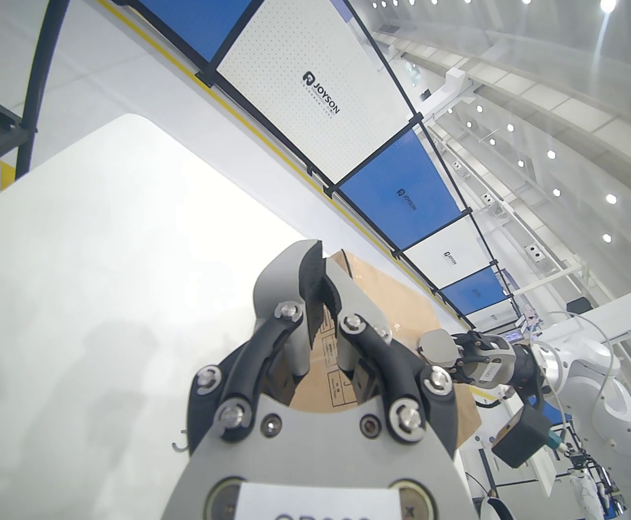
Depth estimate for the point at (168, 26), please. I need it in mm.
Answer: Maybe 1553mm.
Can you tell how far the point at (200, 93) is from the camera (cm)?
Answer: About 169.9cm.
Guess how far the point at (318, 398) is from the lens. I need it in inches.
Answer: Approximately 9.8in.
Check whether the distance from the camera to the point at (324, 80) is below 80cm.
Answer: nope
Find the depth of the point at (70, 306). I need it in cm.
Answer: Estimated at 19.9cm.
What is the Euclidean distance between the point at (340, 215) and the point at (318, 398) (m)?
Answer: Estimated: 2.501m.
